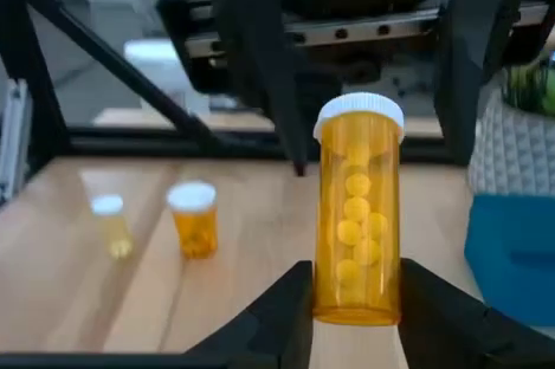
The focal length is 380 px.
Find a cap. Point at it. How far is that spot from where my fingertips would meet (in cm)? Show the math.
Where the fingertips would meet: pixel (350, 274), depth ≈ 10.9 cm
Cap: pixel (189, 199), depth ≈ 36.3 cm
Ahead = object depth - fingertip depth = 36.3 - 10.9 = 25.4 cm
Right of the fingertips ≈ -12.8 cm
Down from the fingertips ≈ -2.8 cm
Total distance = √(ahead² + right² + down²) = √(25.4² + (-12.8)² + (-2.8)²) = 28.6 cm
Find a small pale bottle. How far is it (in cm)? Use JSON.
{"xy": [105, 202], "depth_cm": 35.6}
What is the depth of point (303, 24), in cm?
17.7
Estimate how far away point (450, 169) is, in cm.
58.4
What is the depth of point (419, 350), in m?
0.08
